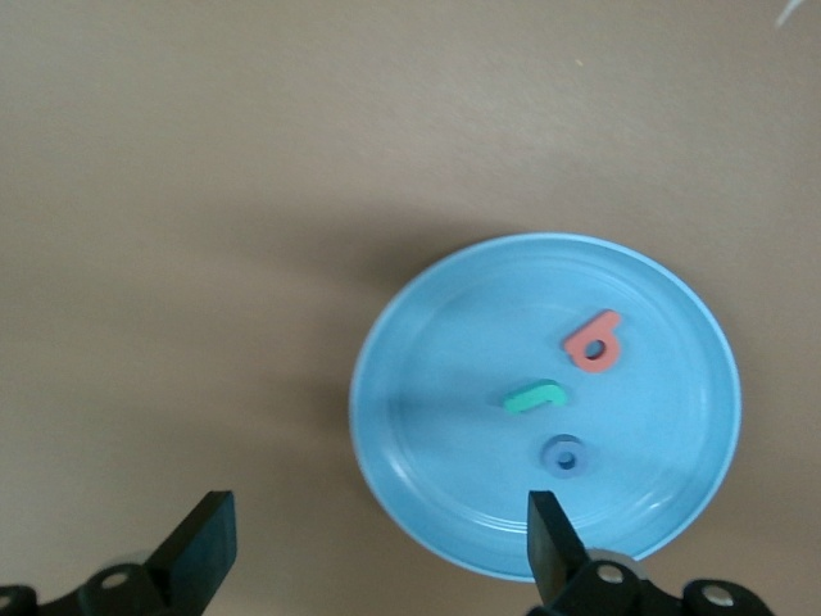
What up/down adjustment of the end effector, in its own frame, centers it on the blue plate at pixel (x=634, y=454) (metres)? 0.027 metres down
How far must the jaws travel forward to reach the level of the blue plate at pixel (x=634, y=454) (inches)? ~4.4 inches
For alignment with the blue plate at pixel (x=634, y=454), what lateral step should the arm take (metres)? 0.133 metres right
